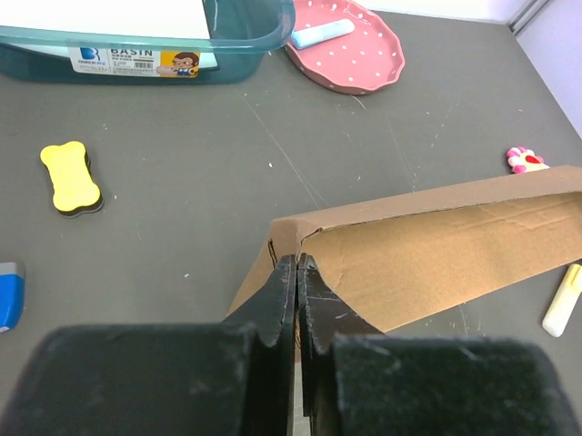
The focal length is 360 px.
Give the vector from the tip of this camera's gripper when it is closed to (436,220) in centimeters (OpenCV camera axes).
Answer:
(8.2, -1.8, 6.1)

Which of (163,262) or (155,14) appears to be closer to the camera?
(163,262)

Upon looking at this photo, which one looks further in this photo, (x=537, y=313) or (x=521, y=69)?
(x=521, y=69)

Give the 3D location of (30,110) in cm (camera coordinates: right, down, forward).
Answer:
(-27.2, -11.1, 36.0)

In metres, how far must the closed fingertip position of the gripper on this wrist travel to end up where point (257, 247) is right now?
0.224

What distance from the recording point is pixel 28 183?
33.0 centimetres

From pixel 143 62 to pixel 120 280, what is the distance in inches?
8.85

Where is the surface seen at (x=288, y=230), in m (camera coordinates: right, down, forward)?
(-0.003, 0.005, 0.152)

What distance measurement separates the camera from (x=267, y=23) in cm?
46.7

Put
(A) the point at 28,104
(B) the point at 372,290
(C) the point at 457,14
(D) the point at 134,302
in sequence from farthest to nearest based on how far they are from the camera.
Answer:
(C) the point at 457,14 → (A) the point at 28,104 → (D) the point at 134,302 → (B) the point at 372,290

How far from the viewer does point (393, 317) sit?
17.6cm

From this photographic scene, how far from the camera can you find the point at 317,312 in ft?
0.284

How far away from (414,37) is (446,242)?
1.773ft

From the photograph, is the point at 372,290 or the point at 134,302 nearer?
the point at 372,290

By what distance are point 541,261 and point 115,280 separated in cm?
33.3

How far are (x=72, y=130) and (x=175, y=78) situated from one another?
125mm

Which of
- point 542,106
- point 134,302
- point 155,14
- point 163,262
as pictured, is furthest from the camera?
point 542,106

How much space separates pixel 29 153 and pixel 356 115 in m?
0.383

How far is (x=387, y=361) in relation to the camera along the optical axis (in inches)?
1.26

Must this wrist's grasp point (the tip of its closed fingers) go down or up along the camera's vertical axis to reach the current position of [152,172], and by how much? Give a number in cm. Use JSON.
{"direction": "up", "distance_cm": 6.8}

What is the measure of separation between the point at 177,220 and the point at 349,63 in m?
0.346

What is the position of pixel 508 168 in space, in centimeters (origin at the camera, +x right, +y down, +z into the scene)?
(32.5, -7.7, 53.7)

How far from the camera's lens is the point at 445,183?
48.5 cm

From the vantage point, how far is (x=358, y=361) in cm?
3.2

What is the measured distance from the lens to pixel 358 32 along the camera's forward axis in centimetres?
55.9

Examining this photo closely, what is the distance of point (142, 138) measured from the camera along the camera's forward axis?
0.383m

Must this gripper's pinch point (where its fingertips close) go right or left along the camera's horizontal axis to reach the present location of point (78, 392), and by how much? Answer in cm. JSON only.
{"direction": "left", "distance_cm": 2.0}
